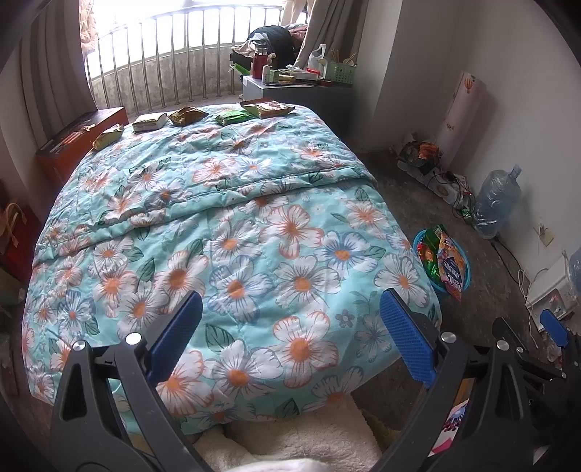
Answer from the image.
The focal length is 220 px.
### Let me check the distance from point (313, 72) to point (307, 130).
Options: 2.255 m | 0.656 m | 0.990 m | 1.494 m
0.990 m

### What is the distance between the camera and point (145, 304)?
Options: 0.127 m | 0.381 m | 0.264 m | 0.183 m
0.183 m

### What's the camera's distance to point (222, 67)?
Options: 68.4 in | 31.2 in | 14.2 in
68.4 in

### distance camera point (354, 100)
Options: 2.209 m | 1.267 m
1.267 m

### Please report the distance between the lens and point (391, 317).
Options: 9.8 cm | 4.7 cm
9.8 cm

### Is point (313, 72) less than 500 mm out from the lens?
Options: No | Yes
No

